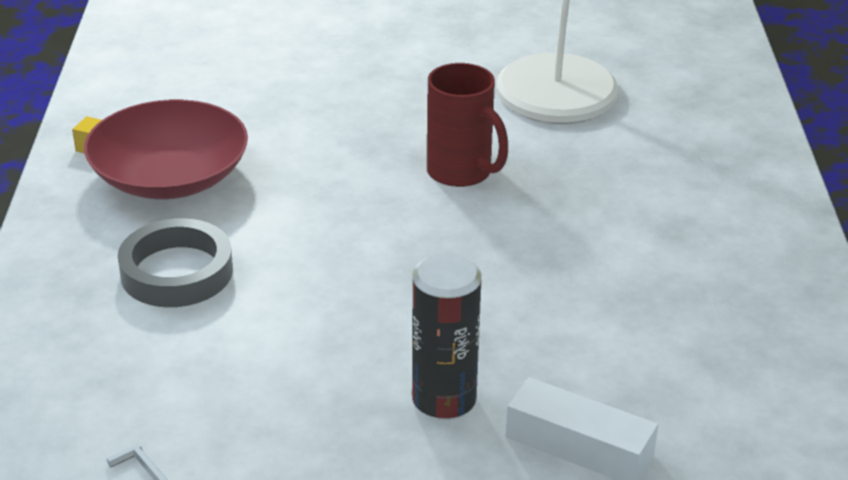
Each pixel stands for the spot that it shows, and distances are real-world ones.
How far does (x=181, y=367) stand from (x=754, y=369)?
0.48 m

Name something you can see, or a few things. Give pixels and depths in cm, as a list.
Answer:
- can [445,335]: 113.8 cm
- mug [463,125]: 142.2 cm

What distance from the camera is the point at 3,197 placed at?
2.56 m

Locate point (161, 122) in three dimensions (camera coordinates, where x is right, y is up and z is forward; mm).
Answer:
(-268, 120, 1514)

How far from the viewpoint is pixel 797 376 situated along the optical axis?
4.077 ft

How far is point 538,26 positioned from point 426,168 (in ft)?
1.08

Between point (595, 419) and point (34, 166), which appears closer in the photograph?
point (595, 419)

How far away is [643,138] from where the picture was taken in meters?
1.54

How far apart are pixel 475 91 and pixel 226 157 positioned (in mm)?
256

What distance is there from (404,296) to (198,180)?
9.20 inches

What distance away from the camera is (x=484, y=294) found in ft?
4.36

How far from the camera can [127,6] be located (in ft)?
5.78

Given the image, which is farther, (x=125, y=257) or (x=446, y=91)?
(x=446, y=91)

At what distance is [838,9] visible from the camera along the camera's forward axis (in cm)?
314.7

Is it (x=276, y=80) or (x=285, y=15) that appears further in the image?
(x=285, y=15)

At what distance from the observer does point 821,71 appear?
2.94m

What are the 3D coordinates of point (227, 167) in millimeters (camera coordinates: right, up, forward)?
(-187, 69, 1415)

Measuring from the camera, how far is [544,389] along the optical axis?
3.856 feet
